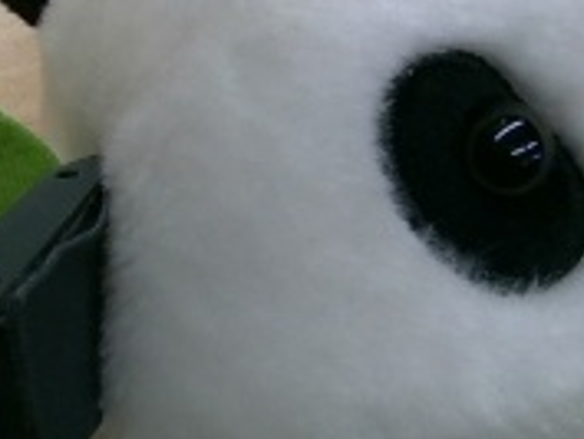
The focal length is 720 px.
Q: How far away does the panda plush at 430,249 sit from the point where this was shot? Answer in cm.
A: That's 7.7 cm.
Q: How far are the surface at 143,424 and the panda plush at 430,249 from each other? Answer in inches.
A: Around 1.5 in.
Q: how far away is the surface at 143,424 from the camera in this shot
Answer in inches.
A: Depth: 3.4 in.
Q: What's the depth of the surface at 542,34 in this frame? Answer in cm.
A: That's 7.6 cm.
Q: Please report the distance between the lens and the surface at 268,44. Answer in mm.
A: I'd estimate 90 mm.
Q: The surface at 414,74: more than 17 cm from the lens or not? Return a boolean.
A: false
